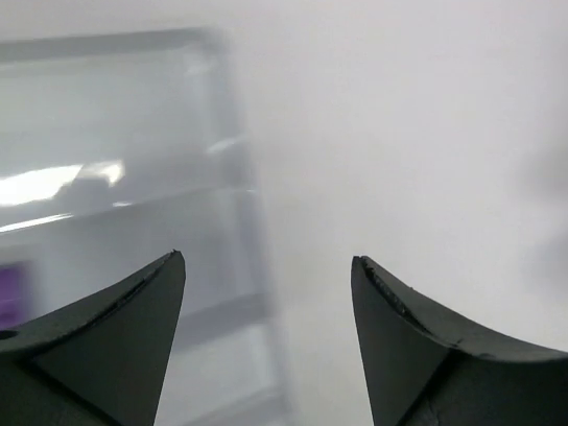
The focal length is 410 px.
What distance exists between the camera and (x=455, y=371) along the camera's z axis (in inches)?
2.35

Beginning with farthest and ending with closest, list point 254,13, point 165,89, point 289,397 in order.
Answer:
1. point 289,397
2. point 254,13
3. point 165,89

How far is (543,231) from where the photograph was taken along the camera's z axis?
55.2 centimetres

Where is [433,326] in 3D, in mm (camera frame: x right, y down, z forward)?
(31, 23, 83)

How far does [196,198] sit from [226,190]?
0.026 m

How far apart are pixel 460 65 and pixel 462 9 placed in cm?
6.4

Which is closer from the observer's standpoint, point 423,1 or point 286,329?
point 286,329

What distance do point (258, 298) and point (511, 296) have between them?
35.8 centimetres

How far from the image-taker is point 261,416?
1.155 feet

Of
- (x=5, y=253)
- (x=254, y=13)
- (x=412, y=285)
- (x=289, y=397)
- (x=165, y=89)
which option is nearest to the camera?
(x=5, y=253)

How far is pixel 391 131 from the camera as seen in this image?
0.419m

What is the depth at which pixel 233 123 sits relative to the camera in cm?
33.7

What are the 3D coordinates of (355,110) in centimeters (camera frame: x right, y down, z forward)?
(6.9, -10.0, 39.7)

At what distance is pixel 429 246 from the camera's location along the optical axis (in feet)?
1.470

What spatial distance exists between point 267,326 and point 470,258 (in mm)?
269

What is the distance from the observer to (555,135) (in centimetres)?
56.2

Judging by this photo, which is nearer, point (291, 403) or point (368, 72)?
point (291, 403)

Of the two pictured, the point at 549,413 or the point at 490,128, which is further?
the point at 490,128

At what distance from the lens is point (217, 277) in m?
0.332

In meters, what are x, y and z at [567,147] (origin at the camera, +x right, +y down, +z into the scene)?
(0.403, -0.093, 0.576)

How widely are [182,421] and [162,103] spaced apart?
0.808 ft

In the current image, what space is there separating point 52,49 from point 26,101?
0.132 feet

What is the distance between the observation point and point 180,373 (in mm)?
316
